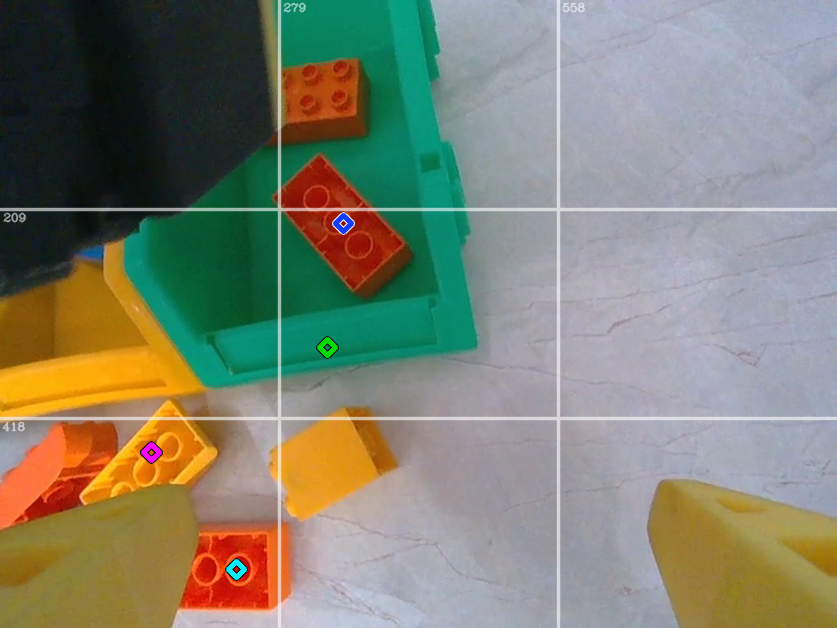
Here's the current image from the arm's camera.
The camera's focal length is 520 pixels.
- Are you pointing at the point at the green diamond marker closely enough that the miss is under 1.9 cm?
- Nope
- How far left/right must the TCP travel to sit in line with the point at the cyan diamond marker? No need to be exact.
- 8 cm to the left
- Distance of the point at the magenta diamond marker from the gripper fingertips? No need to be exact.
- 19 cm
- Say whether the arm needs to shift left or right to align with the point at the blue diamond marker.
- Left
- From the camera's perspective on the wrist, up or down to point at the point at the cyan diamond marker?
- Down
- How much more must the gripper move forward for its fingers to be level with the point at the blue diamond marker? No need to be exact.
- 17 cm
